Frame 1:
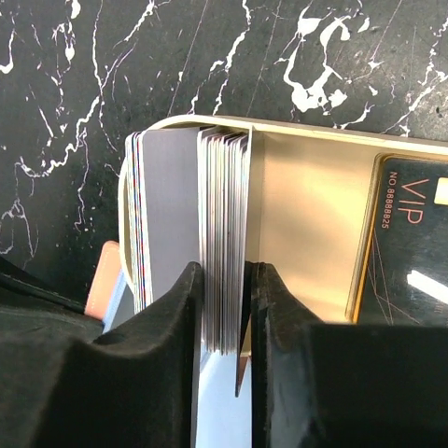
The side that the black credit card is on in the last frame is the right.
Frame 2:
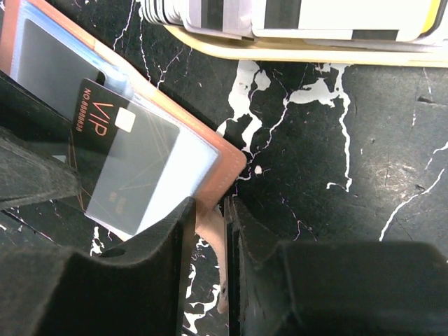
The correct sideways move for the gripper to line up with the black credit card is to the left.
